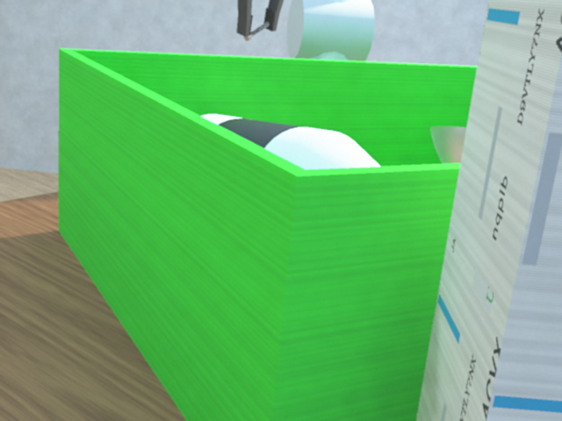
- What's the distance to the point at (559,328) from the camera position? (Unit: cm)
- 15.4 centimeters
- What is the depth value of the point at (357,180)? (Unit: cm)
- 21.1 centimeters
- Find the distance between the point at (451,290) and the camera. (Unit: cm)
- 19.9 centimeters
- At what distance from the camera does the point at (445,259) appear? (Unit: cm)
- 20.8 centimeters
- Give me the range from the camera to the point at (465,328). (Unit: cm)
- 18.3 centimeters
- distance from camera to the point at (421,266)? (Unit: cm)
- 23.4 centimeters
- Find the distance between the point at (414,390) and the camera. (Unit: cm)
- 25.1 centimeters
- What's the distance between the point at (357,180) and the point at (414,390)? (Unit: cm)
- 8.5 centimeters
